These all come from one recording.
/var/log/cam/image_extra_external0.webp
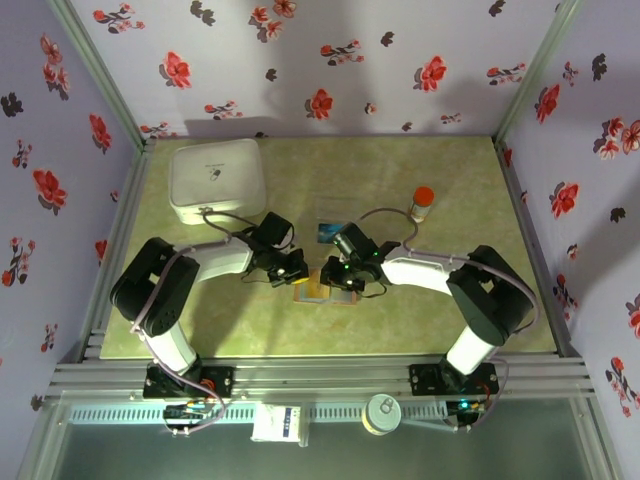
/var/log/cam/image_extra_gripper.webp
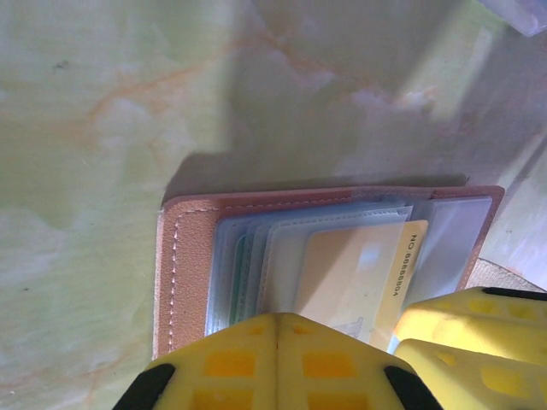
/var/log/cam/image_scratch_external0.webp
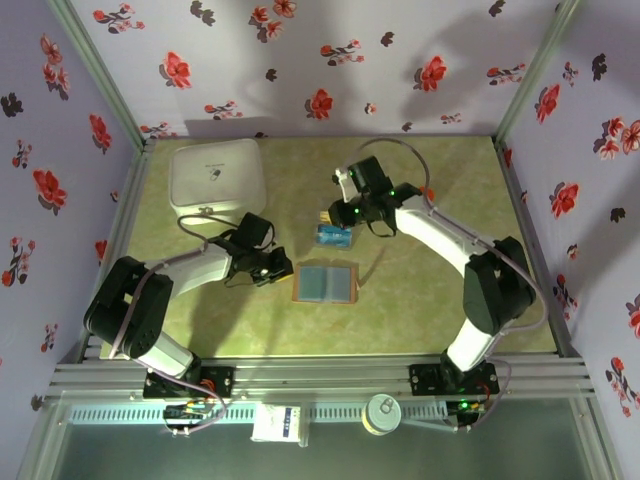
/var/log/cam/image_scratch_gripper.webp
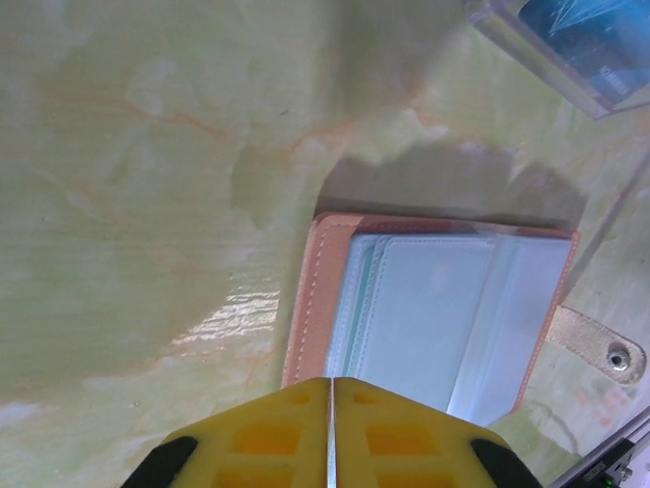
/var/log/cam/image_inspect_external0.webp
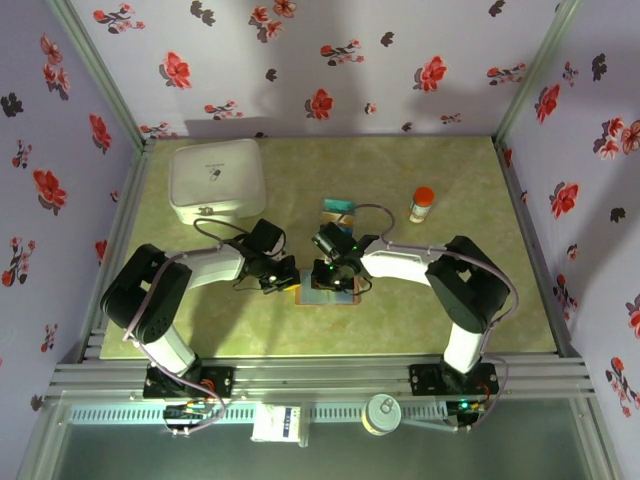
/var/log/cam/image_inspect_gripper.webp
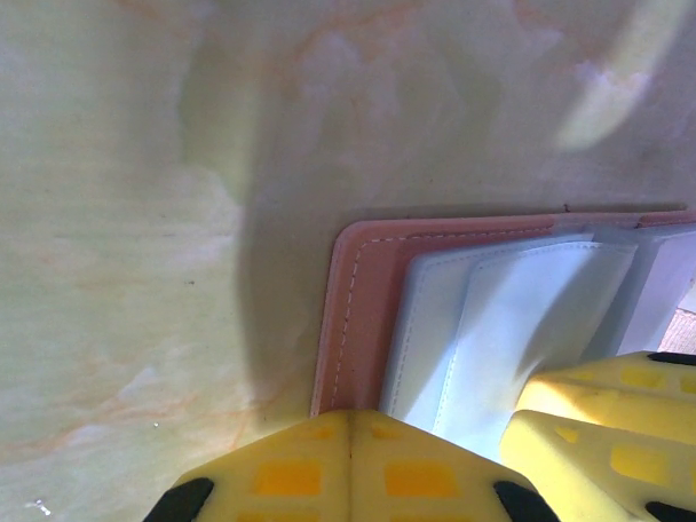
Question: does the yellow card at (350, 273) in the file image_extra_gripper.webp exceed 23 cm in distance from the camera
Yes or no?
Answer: no

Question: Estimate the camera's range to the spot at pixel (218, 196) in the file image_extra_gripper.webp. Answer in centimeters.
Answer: 7.9 cm

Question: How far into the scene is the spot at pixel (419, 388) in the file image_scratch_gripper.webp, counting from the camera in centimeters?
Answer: 15.1 cm

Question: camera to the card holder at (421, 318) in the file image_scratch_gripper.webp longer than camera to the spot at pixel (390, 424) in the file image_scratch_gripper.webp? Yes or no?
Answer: yes

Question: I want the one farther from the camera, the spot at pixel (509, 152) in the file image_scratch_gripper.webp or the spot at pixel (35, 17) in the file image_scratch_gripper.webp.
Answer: the spot at pixel (509, 152) in the file image_scratch_gripper.webp

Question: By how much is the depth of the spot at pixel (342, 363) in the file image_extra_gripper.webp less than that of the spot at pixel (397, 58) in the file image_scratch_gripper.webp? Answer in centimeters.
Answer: 4.8 cm

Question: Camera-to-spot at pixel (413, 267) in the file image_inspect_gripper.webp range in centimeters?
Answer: 8.5 cm

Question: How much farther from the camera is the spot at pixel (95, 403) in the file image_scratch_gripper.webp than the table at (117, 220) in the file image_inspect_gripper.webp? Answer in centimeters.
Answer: 3.8 cm

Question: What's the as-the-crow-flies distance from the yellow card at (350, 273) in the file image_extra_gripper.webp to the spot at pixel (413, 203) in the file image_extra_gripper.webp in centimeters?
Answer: 3.7 cm

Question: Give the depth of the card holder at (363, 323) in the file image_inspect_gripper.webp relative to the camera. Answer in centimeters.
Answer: 8.5 cm

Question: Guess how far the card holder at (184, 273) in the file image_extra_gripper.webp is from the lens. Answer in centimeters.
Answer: 8.1 cm

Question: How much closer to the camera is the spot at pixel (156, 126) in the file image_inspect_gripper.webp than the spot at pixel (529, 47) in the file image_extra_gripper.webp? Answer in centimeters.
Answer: 8.5 cm

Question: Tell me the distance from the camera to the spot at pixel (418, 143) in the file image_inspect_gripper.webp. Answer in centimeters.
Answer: 7.9 cm

